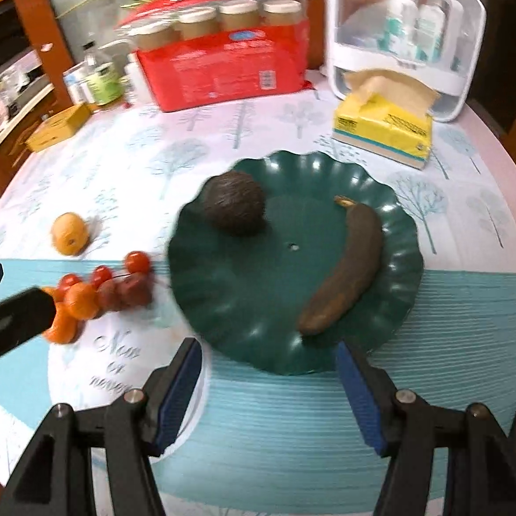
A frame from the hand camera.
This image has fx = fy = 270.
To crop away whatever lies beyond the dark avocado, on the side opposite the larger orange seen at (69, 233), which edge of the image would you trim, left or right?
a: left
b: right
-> b
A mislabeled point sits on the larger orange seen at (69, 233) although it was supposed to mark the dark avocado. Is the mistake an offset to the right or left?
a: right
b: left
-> b
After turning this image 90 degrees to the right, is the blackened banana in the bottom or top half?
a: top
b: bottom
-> b
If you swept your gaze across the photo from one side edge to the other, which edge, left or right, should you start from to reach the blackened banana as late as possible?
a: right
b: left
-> b
